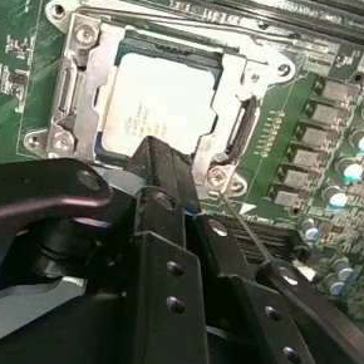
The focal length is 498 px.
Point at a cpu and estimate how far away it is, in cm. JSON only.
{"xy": [158, 102], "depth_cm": 20.4}
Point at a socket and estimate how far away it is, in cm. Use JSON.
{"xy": [79, 45], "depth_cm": 19.5}
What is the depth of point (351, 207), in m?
0.239
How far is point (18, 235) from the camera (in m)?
0.107
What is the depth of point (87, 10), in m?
0.191
